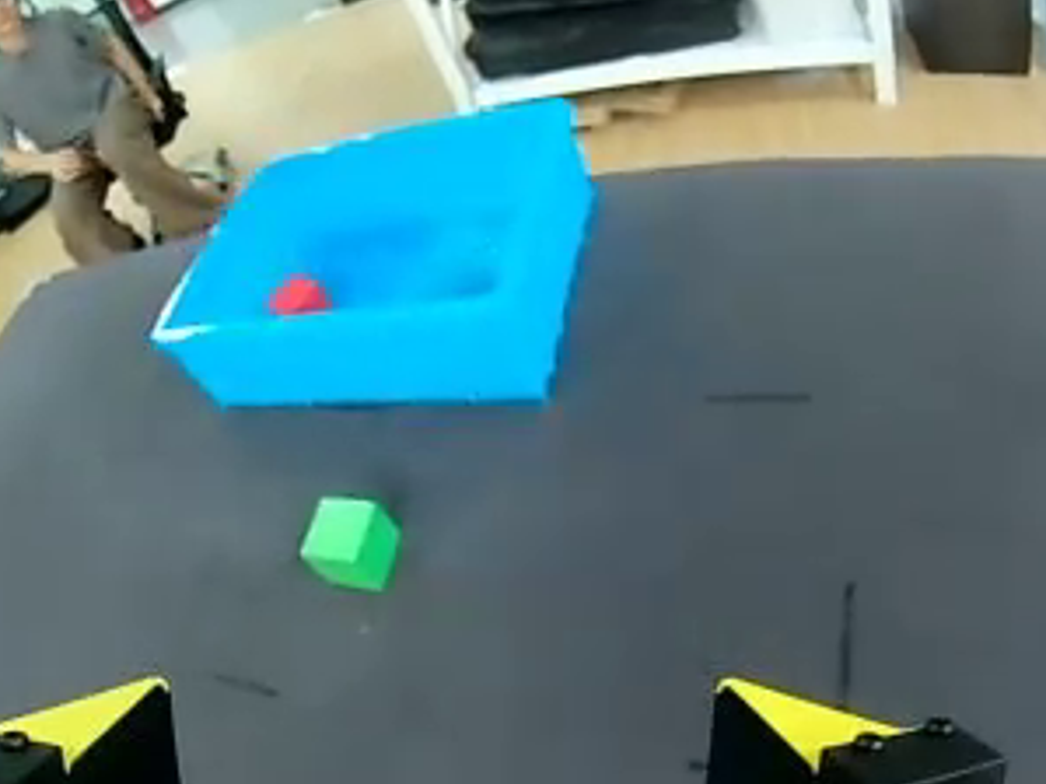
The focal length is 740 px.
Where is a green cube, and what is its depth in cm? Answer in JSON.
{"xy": [348, 540], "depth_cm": 31.8}
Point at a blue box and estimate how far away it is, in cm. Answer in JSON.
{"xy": [442, 232], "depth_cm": 46.9}
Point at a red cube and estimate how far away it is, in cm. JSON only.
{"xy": [302, 295], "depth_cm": 43.3}
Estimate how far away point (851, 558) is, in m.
0.257
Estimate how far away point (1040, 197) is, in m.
0.309
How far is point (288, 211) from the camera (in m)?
0.492
